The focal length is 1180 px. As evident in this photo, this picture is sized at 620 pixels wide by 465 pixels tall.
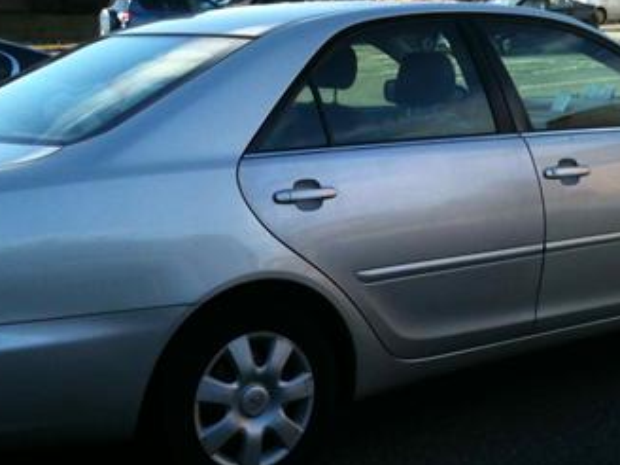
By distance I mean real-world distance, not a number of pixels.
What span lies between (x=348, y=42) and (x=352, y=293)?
900 mm

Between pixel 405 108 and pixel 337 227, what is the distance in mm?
618

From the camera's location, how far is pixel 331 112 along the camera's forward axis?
155 inches

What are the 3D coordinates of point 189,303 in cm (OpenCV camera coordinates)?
(-35, 21, 347)

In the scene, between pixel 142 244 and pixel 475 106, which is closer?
pixel 142 244

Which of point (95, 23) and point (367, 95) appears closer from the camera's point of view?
point (367, 95)

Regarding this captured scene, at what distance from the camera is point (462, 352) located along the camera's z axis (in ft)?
13.6

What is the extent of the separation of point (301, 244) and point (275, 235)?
10cm

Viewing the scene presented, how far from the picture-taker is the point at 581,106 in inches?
179

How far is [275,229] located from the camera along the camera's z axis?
11.9ft

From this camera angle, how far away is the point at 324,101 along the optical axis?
12.9ft

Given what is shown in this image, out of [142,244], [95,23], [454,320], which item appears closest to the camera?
[142,244]

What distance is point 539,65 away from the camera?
4.61 m

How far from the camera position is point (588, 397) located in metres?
4.63

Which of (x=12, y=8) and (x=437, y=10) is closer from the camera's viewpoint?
(x=437, y=10)

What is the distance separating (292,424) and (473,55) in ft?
4.98

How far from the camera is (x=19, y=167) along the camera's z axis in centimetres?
344

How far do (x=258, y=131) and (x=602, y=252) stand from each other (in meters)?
1.47

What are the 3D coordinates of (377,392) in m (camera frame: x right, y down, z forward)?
(0.23, 0.54, 4.03)

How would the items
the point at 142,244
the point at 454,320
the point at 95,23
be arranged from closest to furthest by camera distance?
the point at 142,244 → the point at 454,320 → the point at 95,23

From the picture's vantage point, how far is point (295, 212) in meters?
3.69

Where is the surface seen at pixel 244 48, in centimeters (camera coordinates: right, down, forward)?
(-22, -61, 392)

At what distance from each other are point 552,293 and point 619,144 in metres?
0.67
